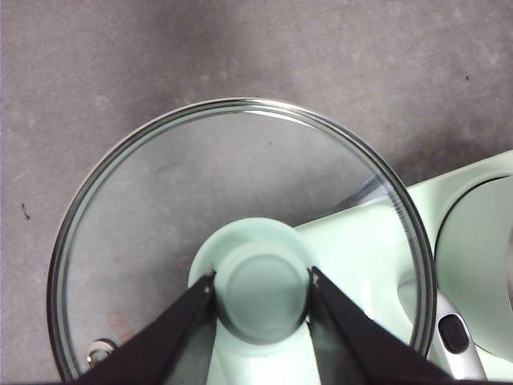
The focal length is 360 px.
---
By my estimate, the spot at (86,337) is 32.4 centimetres from the camera.
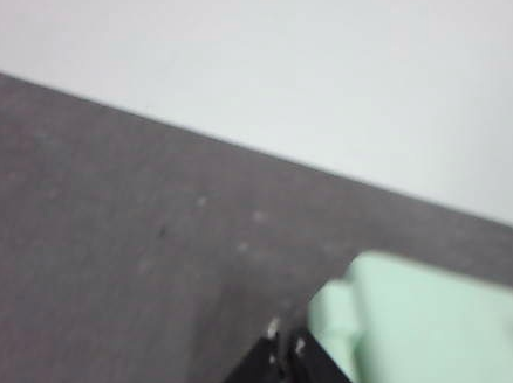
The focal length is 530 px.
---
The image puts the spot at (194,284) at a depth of 43.2 centimetres.
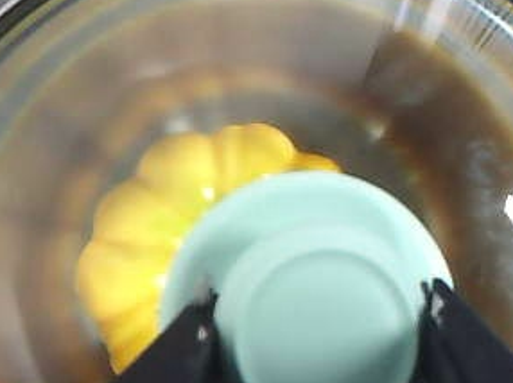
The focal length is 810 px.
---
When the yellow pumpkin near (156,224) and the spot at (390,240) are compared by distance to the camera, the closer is the spot at (390,240).
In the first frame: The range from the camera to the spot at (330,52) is 37.9 centimetres.
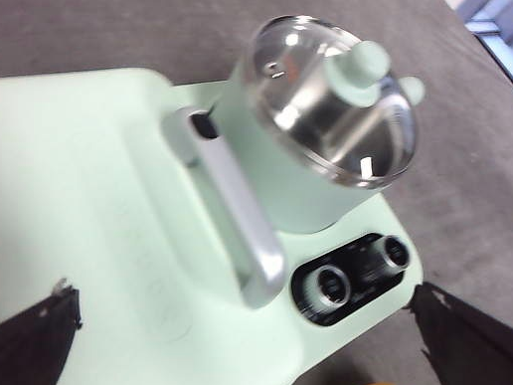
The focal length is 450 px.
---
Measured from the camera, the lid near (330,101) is 32.4 centimetres away.
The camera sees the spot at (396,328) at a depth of 45.6 centimetres.
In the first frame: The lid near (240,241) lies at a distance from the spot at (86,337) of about 28.0 centimetres.
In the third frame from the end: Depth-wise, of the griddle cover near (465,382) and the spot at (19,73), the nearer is the griddle cover near (465,382).
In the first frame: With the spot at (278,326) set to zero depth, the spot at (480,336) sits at 16.9 centimetres.
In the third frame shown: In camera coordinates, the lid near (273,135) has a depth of 19.3 centimetres.
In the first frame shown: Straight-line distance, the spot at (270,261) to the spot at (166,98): 28.9 centimetres.
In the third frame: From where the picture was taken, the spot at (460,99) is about 17.2 centimetres away.
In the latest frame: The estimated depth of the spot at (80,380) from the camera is 23.0 centimetres.
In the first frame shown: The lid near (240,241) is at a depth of 11.5 centimetres.
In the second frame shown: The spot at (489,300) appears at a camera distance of 37.5 centimetres.
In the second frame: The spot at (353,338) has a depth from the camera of 31.0 centimetres.
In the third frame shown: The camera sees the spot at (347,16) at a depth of 17.2 centimetres.
